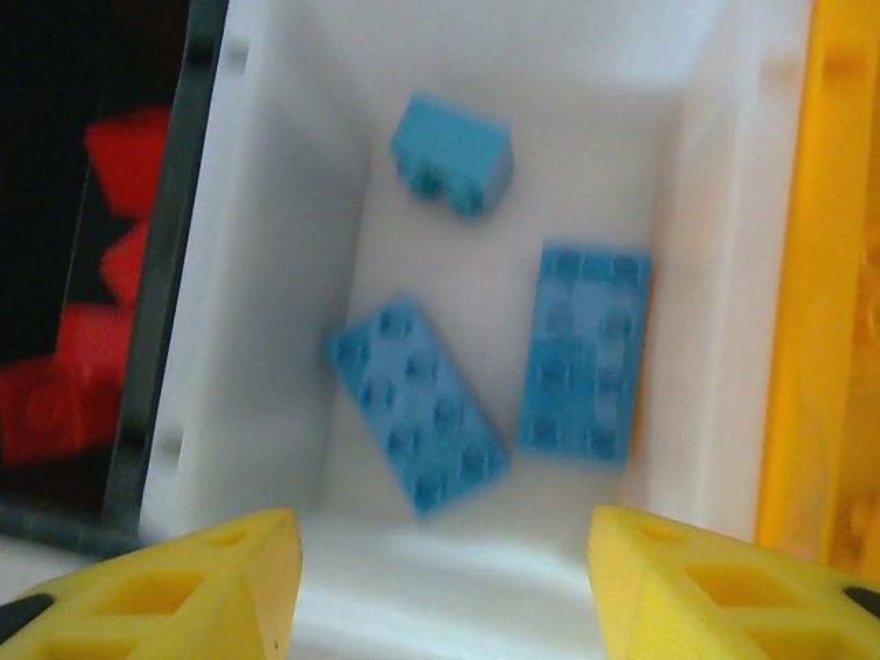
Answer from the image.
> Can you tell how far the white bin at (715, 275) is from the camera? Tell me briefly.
Around 10.6 centimeters.
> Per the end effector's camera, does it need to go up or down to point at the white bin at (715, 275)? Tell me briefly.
Up, in the camera frame.
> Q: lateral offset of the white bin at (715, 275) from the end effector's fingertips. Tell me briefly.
5.4 centimeters right.
